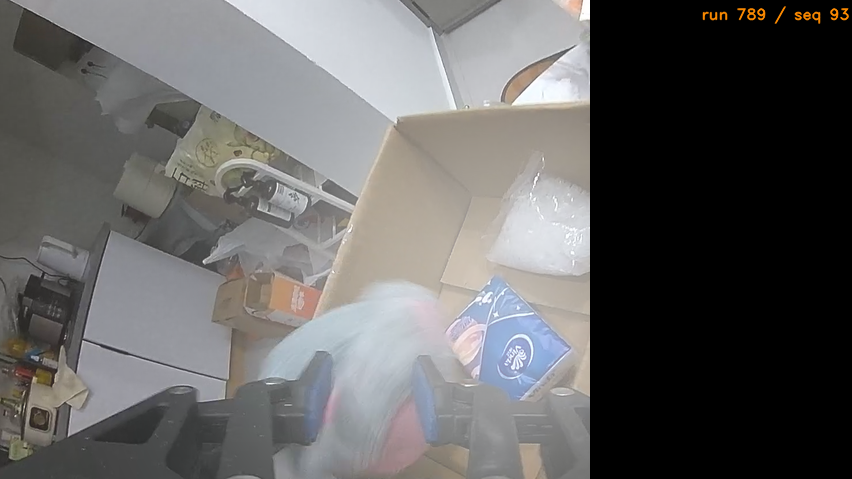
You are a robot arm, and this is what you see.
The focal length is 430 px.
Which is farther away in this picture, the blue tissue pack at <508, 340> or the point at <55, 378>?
The point at <55, 378>.
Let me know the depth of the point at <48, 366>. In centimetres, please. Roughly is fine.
About 157 cm.
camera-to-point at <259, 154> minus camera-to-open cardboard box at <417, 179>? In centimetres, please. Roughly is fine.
About 79 cm.
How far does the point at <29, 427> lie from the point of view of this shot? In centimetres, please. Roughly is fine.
About 120 cm.
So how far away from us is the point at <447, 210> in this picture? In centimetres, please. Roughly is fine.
About 29 cm.
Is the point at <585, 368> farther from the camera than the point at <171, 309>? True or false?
False.
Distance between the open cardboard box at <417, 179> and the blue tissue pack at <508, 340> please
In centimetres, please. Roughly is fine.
About 12 cm.
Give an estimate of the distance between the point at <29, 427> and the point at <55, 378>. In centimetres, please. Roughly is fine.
About 25 cm.
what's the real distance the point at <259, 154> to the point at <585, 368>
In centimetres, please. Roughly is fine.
About 100 cm.
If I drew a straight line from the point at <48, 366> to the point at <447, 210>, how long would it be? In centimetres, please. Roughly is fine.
About 183 cm.
